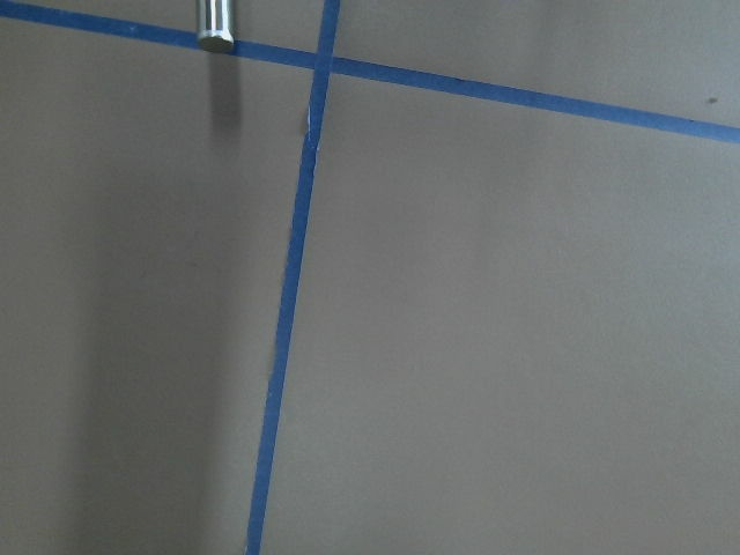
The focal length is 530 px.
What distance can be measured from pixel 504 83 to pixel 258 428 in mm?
275

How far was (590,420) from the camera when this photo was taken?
36.4 cm

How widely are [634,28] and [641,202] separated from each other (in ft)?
0.374

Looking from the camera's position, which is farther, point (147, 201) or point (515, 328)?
point (515, 328)

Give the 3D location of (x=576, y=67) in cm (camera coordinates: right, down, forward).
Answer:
(13.3, -13.6, 34.8)

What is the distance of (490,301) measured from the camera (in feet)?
1.160

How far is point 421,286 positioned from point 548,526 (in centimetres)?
18.9

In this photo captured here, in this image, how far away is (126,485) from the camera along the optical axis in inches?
13.56

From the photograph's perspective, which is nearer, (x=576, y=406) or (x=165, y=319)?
(x=165, y=319)

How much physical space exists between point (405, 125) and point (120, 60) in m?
0.180

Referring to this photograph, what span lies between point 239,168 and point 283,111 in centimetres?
4.5

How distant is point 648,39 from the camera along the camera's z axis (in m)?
0.350

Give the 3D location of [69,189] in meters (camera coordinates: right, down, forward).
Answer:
(-0.186, -0.054, 0.330)

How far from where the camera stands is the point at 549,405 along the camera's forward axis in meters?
0.361

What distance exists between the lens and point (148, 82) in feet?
1.080

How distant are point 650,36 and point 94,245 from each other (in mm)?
382

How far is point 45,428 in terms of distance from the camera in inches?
13.32

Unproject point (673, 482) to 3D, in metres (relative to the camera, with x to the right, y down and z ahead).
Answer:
(0.210, 0.144, 0.371)

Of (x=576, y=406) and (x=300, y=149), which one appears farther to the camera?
(x=576, y=406)

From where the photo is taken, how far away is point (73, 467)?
0.341m

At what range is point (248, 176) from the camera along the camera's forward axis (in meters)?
0.337
